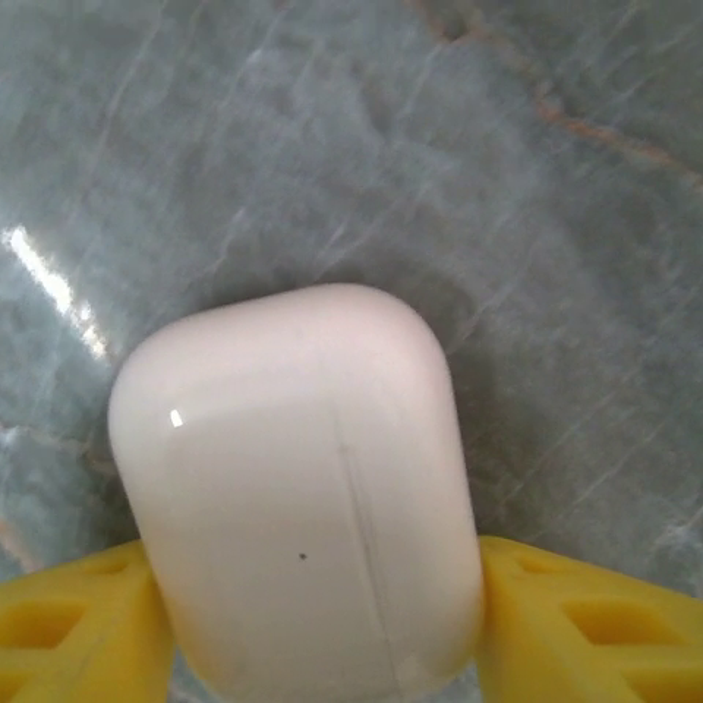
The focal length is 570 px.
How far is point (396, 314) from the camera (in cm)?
7.4
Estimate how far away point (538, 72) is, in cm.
7.5
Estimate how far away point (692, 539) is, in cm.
9.3
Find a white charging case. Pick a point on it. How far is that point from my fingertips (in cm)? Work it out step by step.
Where the fingertips would meet: at (324, 562), depth ≈ 9.3 cm
White charging case: at (284, 432), depth ≈ 7.0 cm
Forward = object depth - fingertip depth = 7.0 - 9.3 = -2.3 cm
Right of the fingertips ≈ -0.5 cm
Down from the fingertips ≈ -2.5 cm
Distance = √(forward² + right² + down²) = √((-2.3)² + (-0.5)² + (-2.5)²) = 3.4 cm
